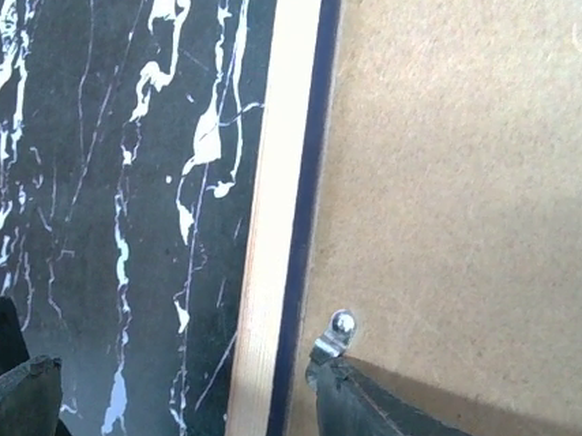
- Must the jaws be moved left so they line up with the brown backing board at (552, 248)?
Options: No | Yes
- No
